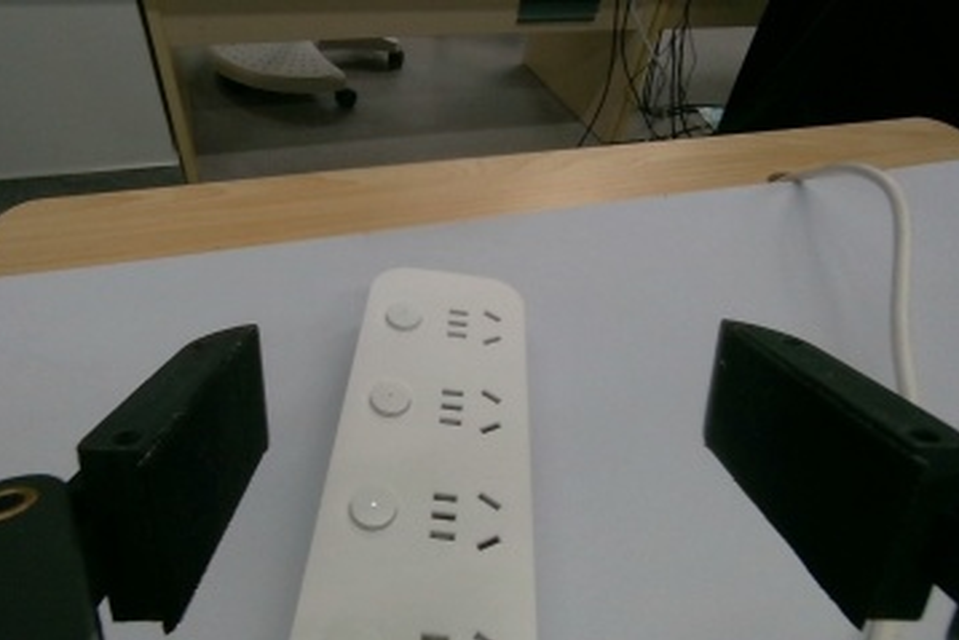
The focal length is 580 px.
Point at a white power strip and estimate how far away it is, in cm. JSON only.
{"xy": [421, 555], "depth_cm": 17.4}
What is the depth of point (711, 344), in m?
0.29
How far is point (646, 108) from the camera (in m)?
1.64
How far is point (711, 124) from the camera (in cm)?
169.4
